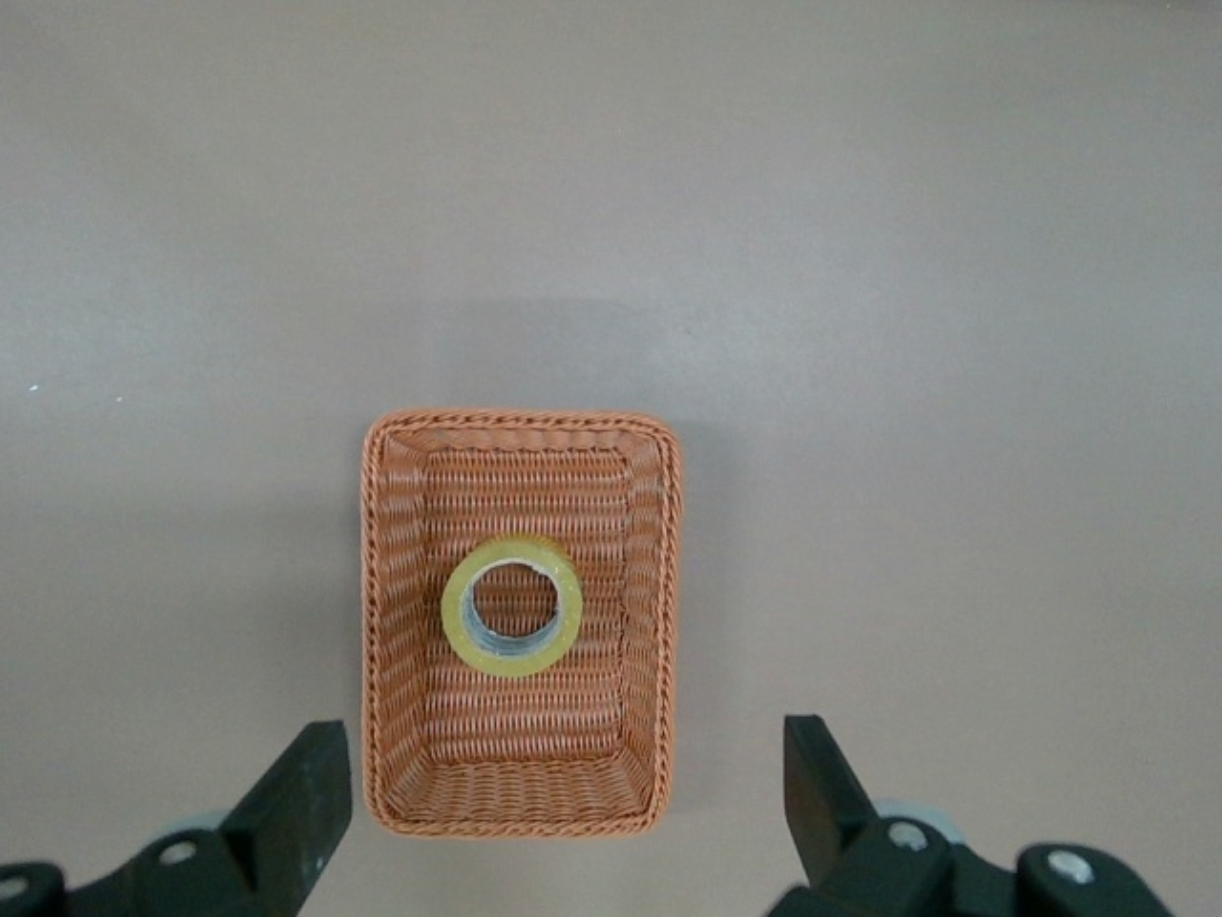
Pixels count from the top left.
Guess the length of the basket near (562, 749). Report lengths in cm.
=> close to 33.9 cm
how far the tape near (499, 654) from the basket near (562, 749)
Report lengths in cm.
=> ~11.8 cm
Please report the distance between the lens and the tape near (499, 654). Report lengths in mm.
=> Its depth is about 596 mm.
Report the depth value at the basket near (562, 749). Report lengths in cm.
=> The basket near (562, 749) sits about 64.6 cm away.
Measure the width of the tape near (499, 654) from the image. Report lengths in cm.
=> My estimate is 11.0 cm.
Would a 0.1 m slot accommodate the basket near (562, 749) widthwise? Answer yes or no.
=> No
